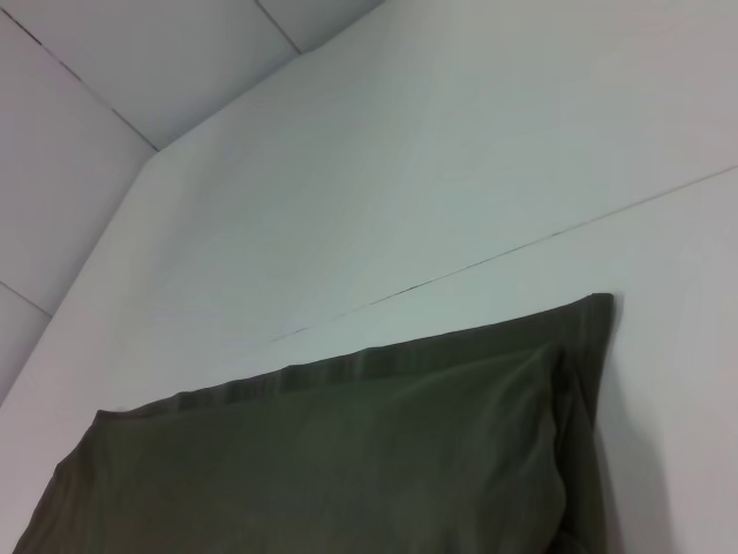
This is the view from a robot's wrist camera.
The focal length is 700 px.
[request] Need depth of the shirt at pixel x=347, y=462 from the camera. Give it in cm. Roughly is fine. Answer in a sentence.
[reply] The estimated depth of the shirt at pixel x=347, y=462 from the camera is 43cm.
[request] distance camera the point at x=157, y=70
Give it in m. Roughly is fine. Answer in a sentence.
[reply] The distance from the camera to the point at x=157, y=70 is 1.16m.
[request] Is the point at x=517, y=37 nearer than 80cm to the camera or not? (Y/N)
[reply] Y
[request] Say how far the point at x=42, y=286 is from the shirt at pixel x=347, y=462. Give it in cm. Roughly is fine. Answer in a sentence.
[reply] The straight-line distance between the point at x=42, y=286 and the shirt at pixel x=347, y=462 is 82cm.
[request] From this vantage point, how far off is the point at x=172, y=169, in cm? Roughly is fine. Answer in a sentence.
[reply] Along the camera's viewing axis, the point at x=172, y=169 is 114cm out.
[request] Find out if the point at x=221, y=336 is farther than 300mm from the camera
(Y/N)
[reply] Y
